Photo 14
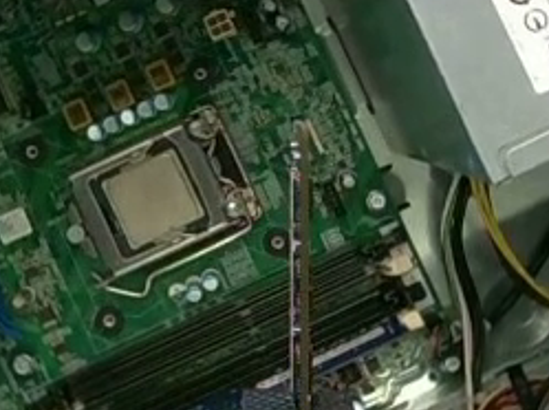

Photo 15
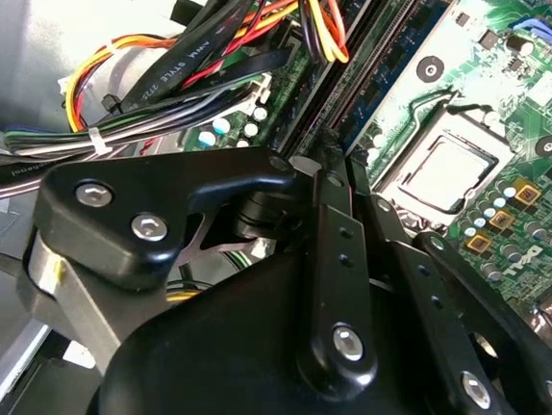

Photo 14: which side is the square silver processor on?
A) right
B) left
B
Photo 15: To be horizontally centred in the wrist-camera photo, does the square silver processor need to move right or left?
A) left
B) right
A
